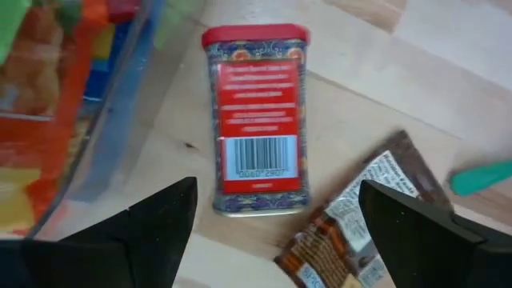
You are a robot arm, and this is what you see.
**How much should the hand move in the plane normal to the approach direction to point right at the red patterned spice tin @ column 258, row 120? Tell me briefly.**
Move 1.0 centimeters left and 2.7 centimeters up.

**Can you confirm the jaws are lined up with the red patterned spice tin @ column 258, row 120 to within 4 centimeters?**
Yes

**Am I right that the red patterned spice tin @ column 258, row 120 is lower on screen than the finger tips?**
No.

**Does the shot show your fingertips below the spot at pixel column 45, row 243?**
No.

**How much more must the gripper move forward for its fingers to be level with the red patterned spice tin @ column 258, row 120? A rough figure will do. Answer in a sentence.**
The remaining forward travel before the fingers are even with the red patterned spice tin @ column 258, row 120 is 1 centimeter.

